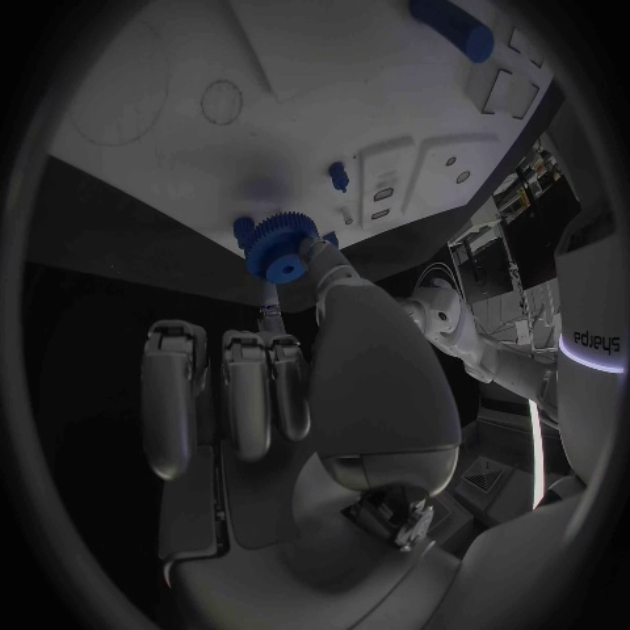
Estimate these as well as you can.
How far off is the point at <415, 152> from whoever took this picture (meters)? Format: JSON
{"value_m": 0.125}
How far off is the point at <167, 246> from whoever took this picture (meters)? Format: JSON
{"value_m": 0.140}
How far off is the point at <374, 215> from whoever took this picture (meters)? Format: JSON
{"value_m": 0.206}
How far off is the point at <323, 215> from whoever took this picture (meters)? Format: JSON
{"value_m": 0.192}
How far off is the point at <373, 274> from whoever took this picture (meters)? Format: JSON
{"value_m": 0.515}
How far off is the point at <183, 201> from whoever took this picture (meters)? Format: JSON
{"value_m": 0.108}
